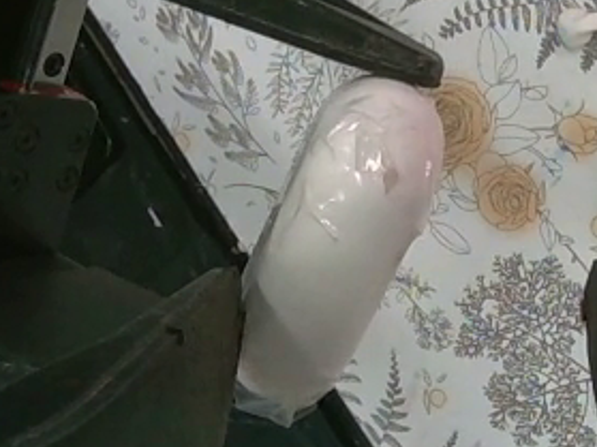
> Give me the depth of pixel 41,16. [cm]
19.3 cm
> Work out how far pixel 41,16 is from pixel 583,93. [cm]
21.4 cm
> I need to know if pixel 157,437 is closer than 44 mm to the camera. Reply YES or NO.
NO
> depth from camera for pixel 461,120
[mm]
349 mm
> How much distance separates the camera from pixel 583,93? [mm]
323 mm
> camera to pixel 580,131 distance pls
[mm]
324 mm
